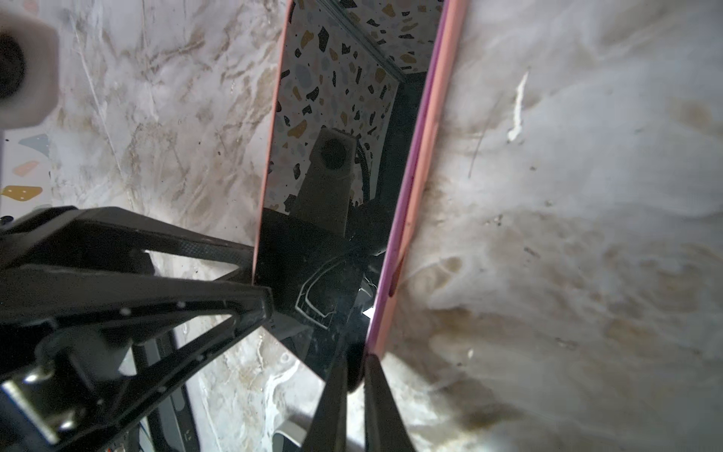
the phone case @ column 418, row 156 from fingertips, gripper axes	21 mm right, 69 mm up and 21 mm forward
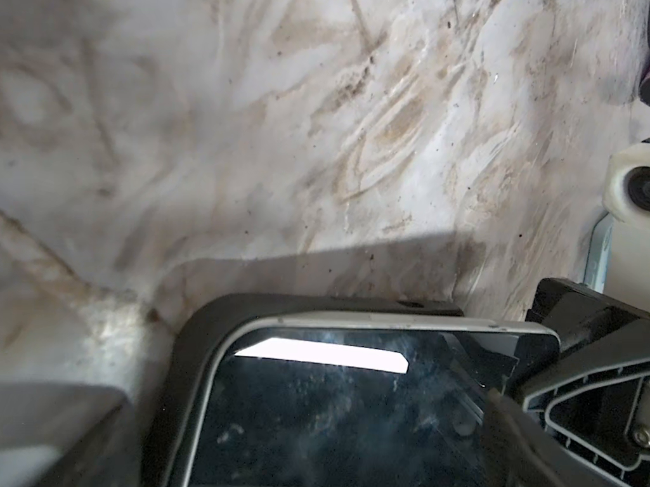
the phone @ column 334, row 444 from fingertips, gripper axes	8 mm right, 24 mm down and 13 mm forward
